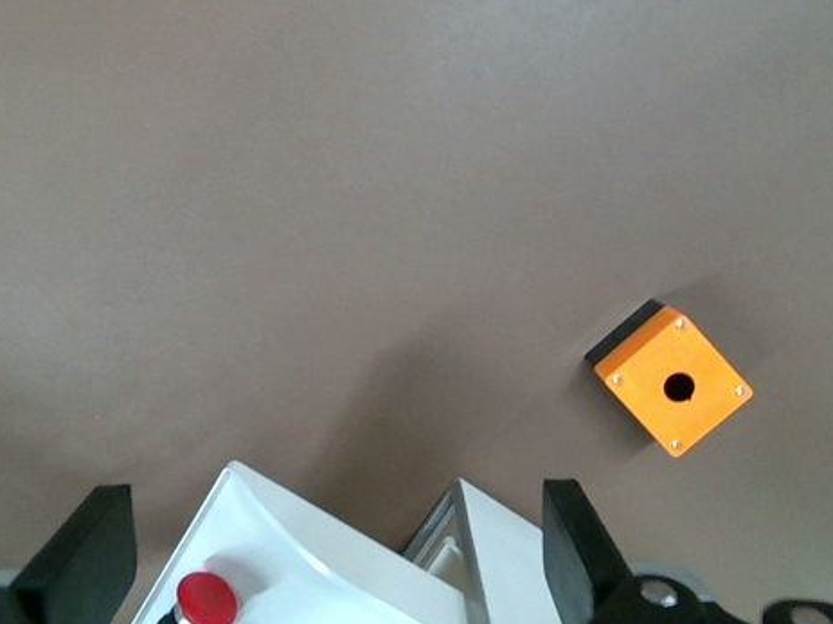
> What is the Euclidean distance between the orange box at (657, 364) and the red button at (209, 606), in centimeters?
32.7 cm.
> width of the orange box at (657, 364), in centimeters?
9.5 cm.
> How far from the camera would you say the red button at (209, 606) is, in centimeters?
39.5 cm.
